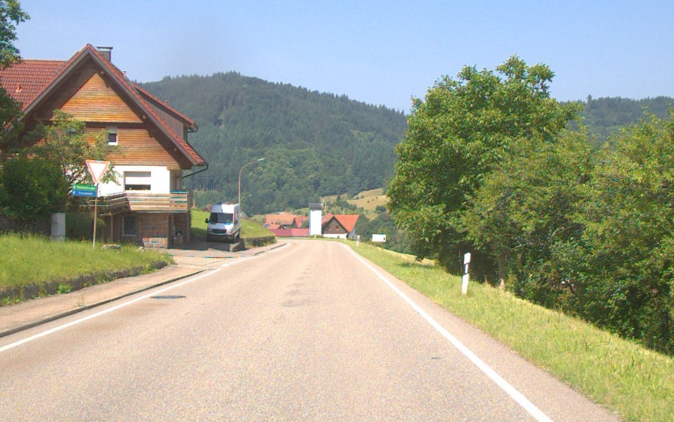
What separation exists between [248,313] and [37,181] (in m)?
22.7

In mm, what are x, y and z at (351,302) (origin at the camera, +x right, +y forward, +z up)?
(306, 17686, -1859)

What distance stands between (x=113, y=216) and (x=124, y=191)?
3.73 meters

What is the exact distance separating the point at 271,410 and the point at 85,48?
153 feet

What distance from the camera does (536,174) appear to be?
2604cm

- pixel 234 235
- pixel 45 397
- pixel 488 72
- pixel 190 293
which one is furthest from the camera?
pixel 234 235

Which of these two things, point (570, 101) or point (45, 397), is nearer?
point (45, 397)

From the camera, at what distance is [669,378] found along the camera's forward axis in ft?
28.6

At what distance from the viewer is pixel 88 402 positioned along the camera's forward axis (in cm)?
733

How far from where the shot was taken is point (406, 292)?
67.3 feet

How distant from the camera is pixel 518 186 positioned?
26.2 meters

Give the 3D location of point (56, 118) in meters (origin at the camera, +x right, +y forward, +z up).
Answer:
(-13.91, 41.54, 4.34)

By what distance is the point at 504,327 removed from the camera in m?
12.9

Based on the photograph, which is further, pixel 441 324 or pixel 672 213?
pixel 672 213

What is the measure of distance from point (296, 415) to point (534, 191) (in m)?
19.2

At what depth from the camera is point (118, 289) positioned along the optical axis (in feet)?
68.3

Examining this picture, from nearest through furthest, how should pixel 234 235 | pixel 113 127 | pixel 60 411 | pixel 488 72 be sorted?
1. pixel 60 411
2. pixel 488 72
3. pixel 113 127
4. pixel 234 235

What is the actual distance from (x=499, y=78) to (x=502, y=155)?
509 cm

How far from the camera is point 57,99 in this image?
2010 inches

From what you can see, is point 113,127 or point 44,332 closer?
point 44,332

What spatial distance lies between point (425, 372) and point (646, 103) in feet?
31.9

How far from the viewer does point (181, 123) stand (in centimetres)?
5594

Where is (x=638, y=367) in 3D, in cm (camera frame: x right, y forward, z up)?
(330, 908, -164)
